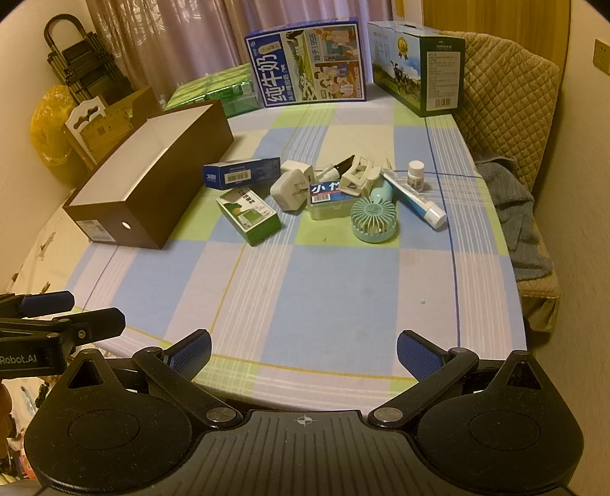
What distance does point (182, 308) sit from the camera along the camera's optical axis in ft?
1.22

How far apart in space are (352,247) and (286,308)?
122mm

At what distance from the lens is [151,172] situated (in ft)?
1.31

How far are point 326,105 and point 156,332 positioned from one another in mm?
650

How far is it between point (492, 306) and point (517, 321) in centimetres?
4.1

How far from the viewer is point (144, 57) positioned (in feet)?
4.38

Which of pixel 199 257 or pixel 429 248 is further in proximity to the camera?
pixel 199 257

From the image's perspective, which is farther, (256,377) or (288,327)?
(288,327)

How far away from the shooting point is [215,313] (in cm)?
35.9

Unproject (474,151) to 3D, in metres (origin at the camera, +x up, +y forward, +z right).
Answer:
(0.344, 0.728, 0.533)

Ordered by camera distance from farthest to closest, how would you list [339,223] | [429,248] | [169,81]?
[169,81], [339,223], [429,248]

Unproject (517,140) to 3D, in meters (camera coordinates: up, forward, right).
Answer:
(0.383, 0.654, 0.675)

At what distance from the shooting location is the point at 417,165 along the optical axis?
1.309ft

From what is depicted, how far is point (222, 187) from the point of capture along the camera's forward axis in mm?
415

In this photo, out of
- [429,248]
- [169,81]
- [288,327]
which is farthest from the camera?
[169,81]

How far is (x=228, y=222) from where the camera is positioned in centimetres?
45.9

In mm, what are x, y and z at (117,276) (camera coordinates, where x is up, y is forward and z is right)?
(-27, 433, -336)

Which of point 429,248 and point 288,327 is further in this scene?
point 429,248

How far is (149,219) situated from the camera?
1.352ft

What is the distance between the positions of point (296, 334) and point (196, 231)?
26.3 cm

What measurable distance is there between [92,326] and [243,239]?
306 millimetres

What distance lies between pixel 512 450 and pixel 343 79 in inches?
29.68

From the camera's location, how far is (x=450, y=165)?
45.5cm
